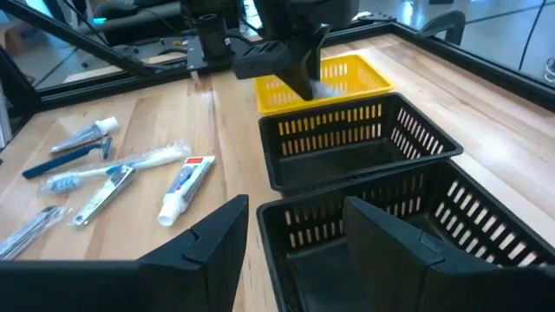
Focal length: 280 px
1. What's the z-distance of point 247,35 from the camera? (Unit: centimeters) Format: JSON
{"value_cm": 59.6}
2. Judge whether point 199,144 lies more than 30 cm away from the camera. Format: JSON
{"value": true}
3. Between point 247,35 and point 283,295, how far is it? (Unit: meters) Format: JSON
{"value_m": 0.552}
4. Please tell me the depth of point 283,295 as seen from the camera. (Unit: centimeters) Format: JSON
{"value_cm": 16.4}
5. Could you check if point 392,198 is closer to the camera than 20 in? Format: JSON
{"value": true}
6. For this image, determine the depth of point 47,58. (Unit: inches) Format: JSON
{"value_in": 129.5}
